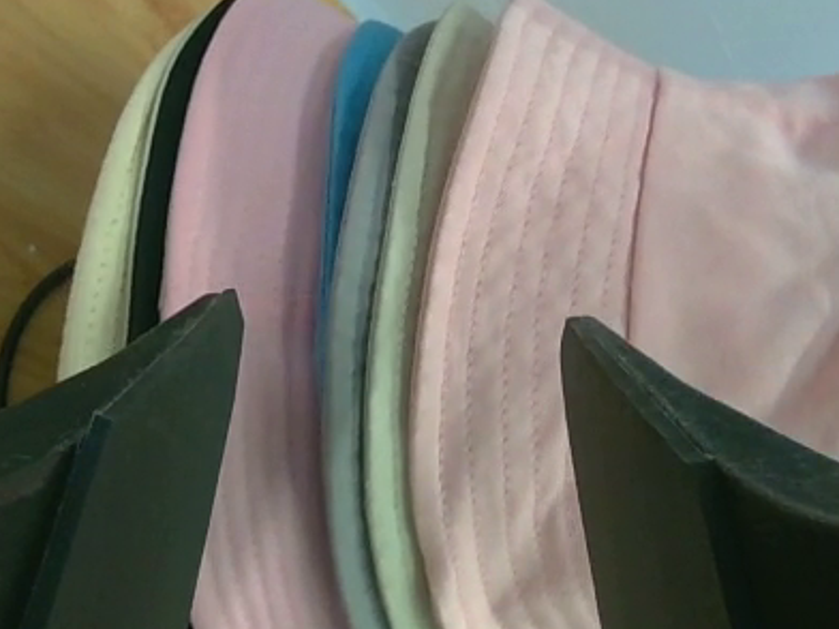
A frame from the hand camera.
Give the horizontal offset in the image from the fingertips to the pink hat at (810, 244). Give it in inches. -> For the pink hat at (810, 244): 3.7 inches right.
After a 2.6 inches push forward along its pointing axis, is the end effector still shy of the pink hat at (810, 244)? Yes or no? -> No
